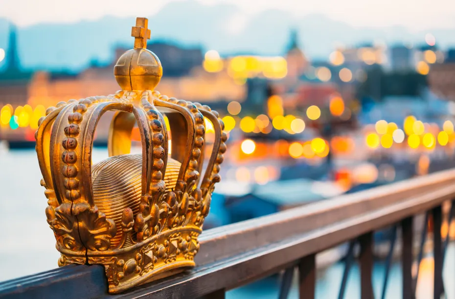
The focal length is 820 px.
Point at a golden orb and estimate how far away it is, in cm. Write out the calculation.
Pixel: (139, 62)
Endpoints: (136, 89), (142, 17)
Size in pixels = sqrt((142 - 136)^2 + (89 - 17)^2) = 72 px
True size ≈ 17.3 cm
Depth = focal length * true size / size in pixels = 820 * 17.3 / 72 = 197.0 cm
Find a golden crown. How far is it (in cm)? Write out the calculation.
Pixel: (125, 184)
Endpoints: (121, 290), (141, 17)
Size in pixels = sqrt((141 - 121)^2 + (290 - 17)^2) = 274 px
True size ≈ 62.5 cm
Depth = focal length * true size / size in pixels = 820 * 62.5 / 274 = 187.0 cm
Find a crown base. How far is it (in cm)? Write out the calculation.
Pixel: (143, 259)
Endpoints: (58, 264), (198, 248)
Size in pixels = sqrt((198 - 58)^2 + (264 - 248)^2) = 141 px
True size ≈ 33.2 cm
Depth = focal length * true size / size in pixels = 820 * 33.2 / 141 = 193.1 cm
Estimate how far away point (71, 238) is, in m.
1.854
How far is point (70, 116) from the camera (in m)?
1.793
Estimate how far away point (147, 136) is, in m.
1.863
